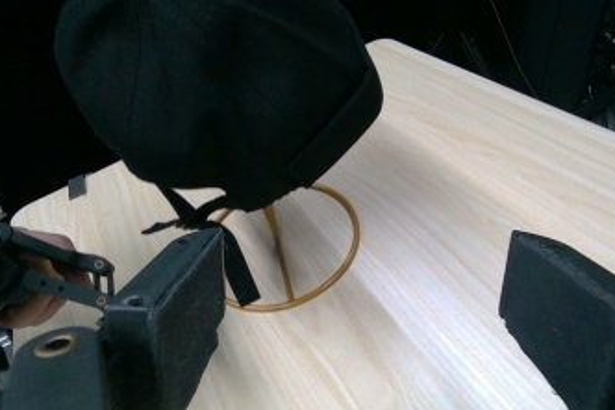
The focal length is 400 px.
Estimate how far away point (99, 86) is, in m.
0.216
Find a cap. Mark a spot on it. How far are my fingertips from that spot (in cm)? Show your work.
Where the fingertips would meet: at (355, 246), depth ≈ 11.2 cm
Cap: at (210, 91), depth ≈ 20.1 cm
Ahead = object depth - fingertip depth = 20.1 - 11.2 = 8.9 cm
Right of the fingertips ≈ -6.5 cm
Down from the fingertips ≈ -7.2 cm
Distance = √(ahead² + right² + down²) = √(8.9² + (-6.5)² + (-7.2)²) = 13.2 cm
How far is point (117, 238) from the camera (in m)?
0.444
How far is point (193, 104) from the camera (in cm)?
20.3
